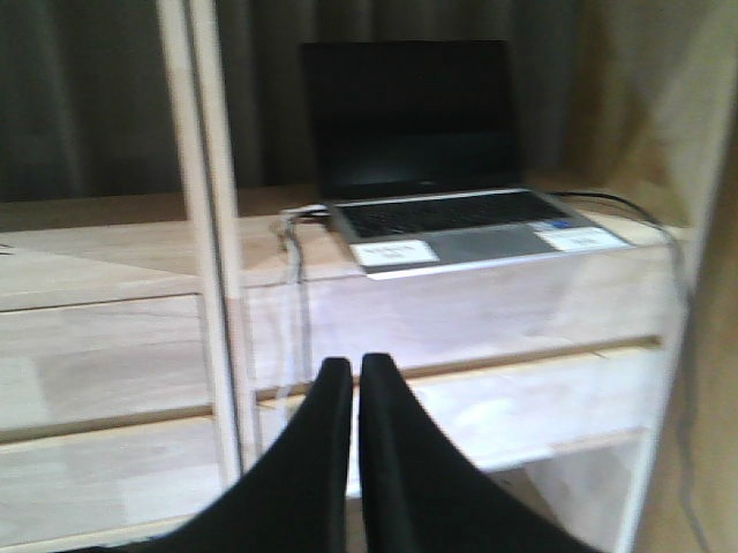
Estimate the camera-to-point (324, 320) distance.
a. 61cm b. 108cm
a. 61cm

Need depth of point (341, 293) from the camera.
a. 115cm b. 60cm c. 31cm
b. 60cm

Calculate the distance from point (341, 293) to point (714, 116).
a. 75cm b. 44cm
b. 44cm

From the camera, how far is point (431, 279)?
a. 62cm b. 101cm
a. 62cm

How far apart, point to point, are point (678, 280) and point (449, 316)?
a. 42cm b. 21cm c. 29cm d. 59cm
c. 29cm

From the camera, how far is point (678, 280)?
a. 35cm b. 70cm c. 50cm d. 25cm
b. 70cm

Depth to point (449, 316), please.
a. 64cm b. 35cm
a. 64cm

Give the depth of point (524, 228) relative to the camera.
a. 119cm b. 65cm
b. 65cm

